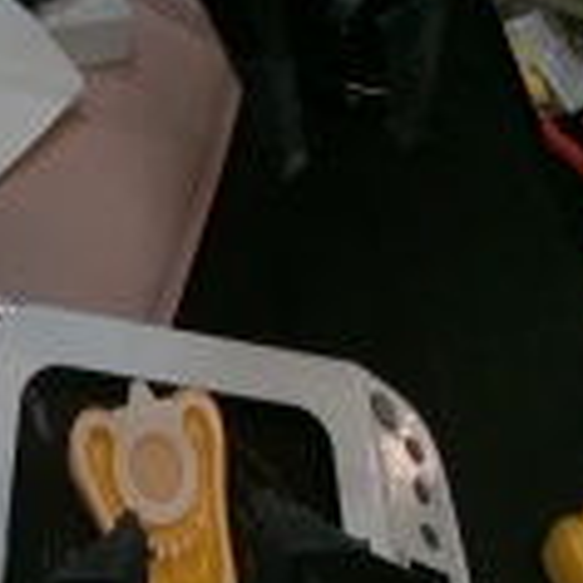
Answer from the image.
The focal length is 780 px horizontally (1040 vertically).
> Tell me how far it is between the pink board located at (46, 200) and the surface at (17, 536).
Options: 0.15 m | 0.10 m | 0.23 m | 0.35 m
0.15 m
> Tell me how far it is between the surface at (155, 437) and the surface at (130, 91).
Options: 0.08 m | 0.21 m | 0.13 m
0.21 m
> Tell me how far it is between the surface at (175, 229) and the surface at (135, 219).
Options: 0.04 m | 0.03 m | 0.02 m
0.02 m
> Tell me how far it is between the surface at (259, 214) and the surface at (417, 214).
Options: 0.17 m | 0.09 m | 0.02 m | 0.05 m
0.09 m
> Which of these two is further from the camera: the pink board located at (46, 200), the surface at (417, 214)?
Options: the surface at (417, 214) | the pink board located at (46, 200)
the surface at (417, 214)
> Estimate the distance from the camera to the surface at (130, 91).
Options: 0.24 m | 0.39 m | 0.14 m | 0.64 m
0.39 m
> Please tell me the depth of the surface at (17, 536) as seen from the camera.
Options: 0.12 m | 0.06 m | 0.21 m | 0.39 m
0.21 m
